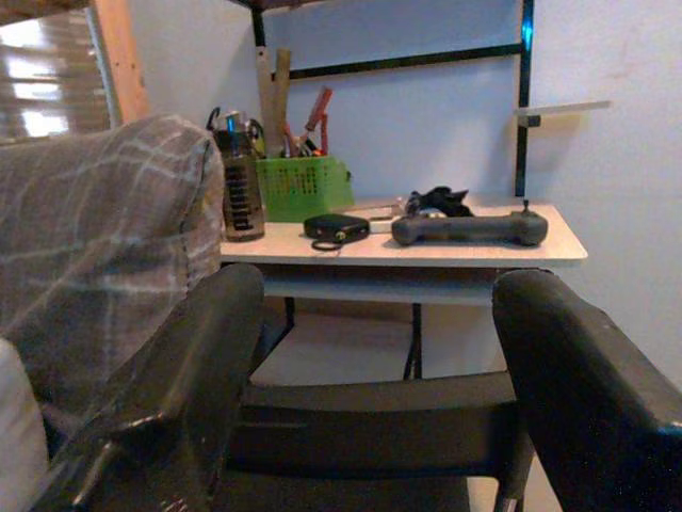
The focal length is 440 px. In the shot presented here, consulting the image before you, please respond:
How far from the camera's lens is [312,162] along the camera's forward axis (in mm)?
821

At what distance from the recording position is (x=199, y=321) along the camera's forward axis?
71 millimetres

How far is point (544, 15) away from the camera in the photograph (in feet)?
2.729

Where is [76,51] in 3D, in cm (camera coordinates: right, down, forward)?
(-70.3, -53.3, 113.3)

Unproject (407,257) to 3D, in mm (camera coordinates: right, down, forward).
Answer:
(88, 4, 608)

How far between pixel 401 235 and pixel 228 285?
571 millimetres

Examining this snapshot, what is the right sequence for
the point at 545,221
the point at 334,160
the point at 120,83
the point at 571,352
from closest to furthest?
the point at 571,352 < the point at 545,221 < the point at 334,160 < the point at 120,83

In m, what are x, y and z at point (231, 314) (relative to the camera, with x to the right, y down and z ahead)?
(-0.020, 0.010, 0.077)

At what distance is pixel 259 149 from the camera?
867mm

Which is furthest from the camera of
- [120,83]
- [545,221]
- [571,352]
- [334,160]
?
[120,83]

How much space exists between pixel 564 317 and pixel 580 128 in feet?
3.099

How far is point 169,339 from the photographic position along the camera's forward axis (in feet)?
0.221

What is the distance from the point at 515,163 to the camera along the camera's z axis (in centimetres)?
91.3

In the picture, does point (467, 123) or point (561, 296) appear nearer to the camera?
point (561, 296)

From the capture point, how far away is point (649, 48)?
803 mm

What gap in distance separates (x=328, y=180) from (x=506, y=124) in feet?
1.299

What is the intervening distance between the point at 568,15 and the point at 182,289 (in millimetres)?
933

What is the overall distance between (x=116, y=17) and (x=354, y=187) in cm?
77.8

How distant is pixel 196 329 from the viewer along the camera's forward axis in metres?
0.069

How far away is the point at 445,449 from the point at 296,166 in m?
0.624

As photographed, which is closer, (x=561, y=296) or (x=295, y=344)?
(x=561, y=296)

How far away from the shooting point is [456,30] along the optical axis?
0.873m

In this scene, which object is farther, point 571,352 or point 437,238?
point 437,238
